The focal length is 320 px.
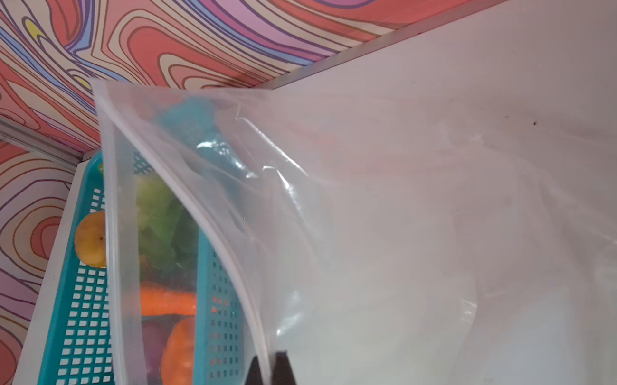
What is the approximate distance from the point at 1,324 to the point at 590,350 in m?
0.901

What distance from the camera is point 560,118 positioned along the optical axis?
1.015ft

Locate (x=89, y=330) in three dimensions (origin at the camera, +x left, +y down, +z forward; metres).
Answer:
(0.297, 0.176, 0.401)

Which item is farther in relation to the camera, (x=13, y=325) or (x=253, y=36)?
(x=13, y=325)

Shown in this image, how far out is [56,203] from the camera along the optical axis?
70.3cm

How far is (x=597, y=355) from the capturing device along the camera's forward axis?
0.818ft

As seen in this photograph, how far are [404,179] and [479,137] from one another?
7.8 cm

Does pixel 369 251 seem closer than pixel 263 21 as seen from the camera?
Yes

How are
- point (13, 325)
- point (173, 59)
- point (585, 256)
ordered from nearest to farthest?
point (585, 256) → point (173, 59) → point (13, 325)

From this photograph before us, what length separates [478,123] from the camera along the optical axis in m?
0.339

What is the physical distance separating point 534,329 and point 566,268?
5.1cm

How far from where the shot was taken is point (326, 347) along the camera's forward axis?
32.7 centimetres

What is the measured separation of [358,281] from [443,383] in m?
0.103

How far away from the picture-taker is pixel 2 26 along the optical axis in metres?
0.431

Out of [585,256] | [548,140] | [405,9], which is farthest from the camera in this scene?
[405,9]

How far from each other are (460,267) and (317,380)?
0.168 meters

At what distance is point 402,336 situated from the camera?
0.301 m

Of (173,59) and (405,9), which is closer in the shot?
(405,9)

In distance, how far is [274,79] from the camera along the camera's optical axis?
0.516m

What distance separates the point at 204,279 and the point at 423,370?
0.684 feet

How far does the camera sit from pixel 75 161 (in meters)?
0.738

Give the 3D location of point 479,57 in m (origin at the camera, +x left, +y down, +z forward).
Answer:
(-0.179, -0.135, 0.362)

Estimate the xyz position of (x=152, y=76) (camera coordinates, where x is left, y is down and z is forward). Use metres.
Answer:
(0.271, -0.188, 0.521)
